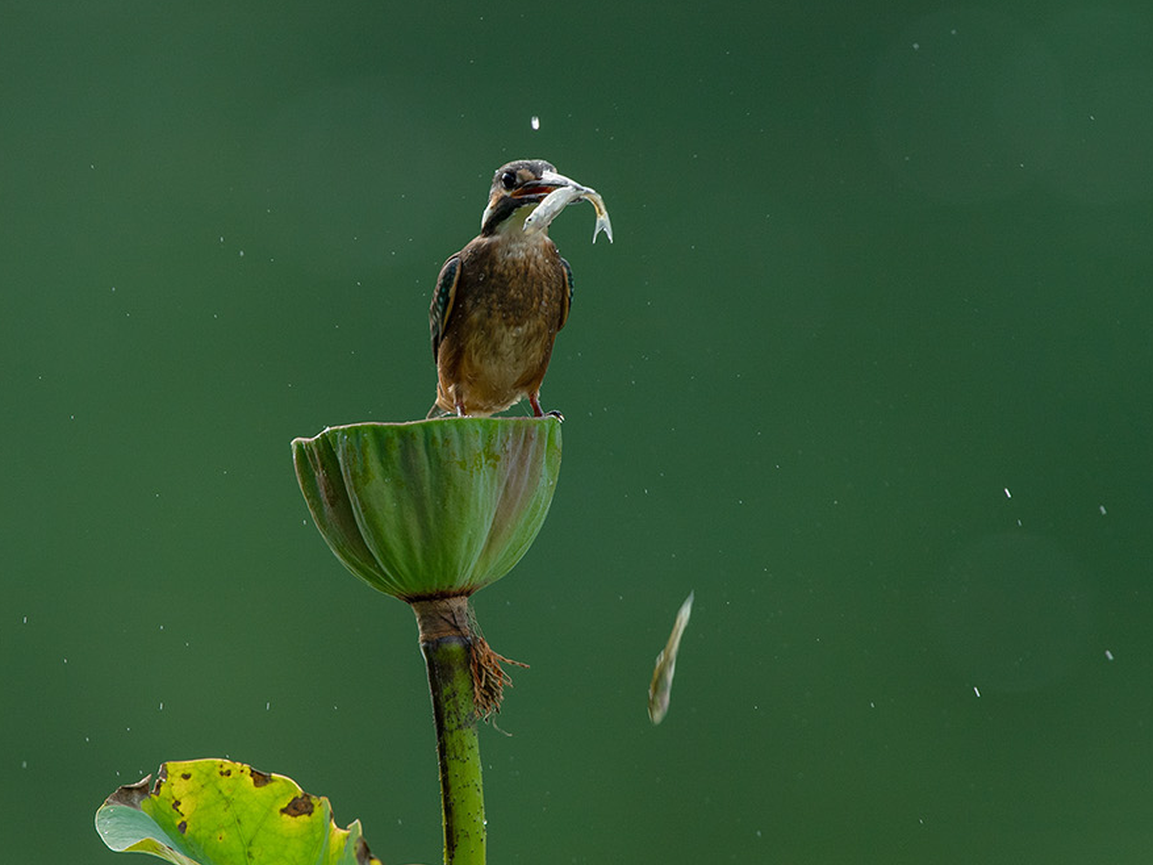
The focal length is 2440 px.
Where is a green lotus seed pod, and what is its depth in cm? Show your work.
Position in the image: (431, 498)
Edge pixels: (309, 505), (555, 489)
Span in the image = sqrt((555 - 309)**2 + (505 - 489)**2) = 247 px
Real span ~ 10.1 cm
Distance from the camera = focal length * real span / span in the image = 2440 * 10.1 / 247 = 99.8 cm
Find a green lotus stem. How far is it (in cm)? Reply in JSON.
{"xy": [456, 782], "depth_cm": 96.5}
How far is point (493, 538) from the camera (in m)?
1.015
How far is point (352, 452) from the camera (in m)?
0.994
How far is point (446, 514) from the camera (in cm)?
99.0
